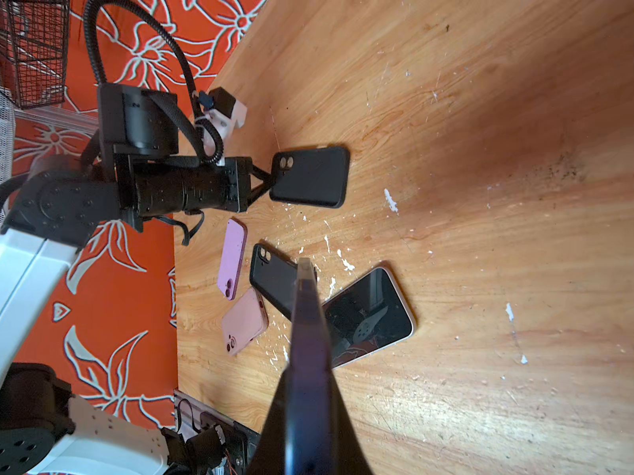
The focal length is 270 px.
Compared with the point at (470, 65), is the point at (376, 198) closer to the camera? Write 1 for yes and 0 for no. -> 0
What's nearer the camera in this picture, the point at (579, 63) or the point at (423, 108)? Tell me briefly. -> Should be the point at (579, 63).
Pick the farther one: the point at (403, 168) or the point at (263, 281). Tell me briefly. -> The point at (263, 281) is farther.
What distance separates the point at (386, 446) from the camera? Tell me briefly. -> Estimated at 293 mm.
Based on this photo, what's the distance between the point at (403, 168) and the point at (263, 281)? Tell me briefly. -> ~289 mm
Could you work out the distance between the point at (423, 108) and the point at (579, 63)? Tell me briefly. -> It comes to 110 mm.
